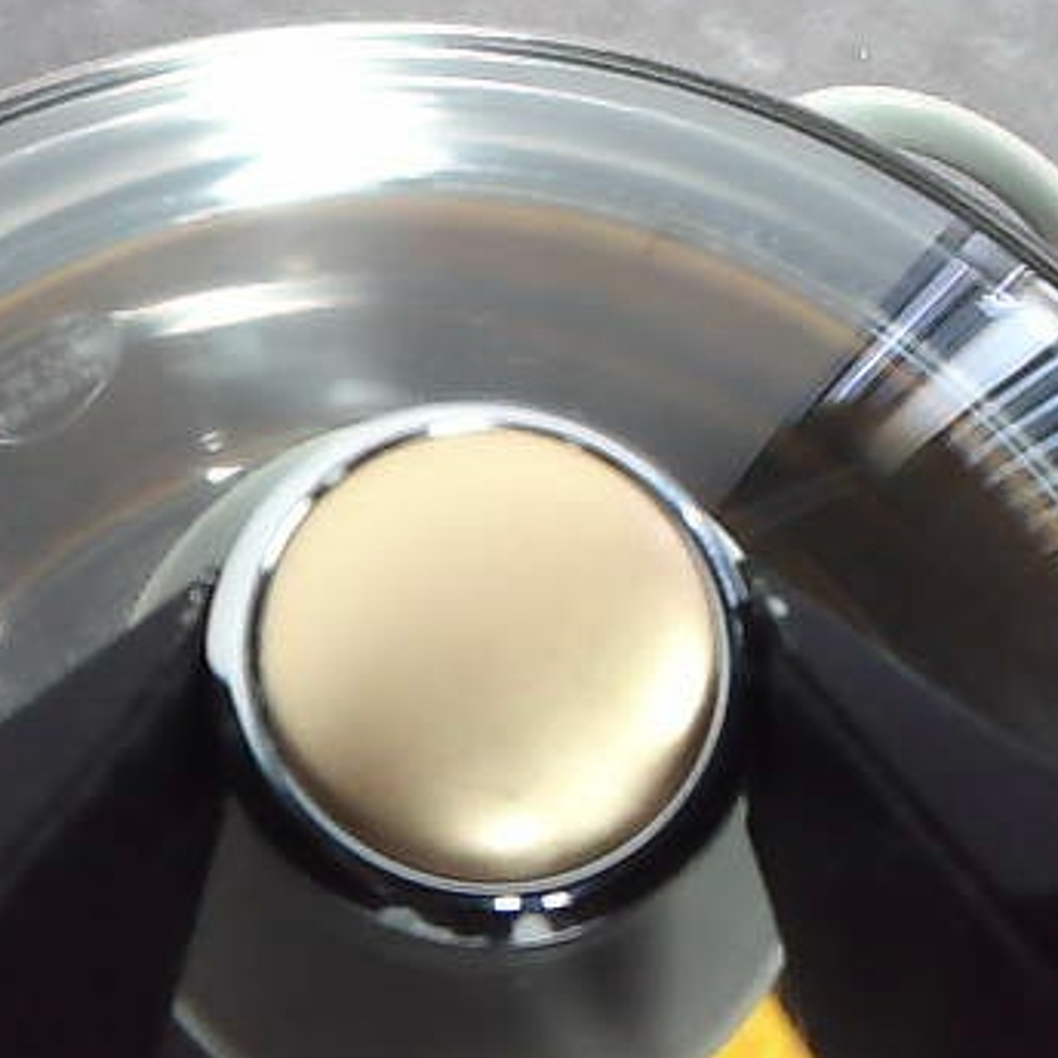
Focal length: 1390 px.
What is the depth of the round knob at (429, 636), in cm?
10.5
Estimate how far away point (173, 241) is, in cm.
20.5
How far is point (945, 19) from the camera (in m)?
0.429
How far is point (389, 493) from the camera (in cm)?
11.1
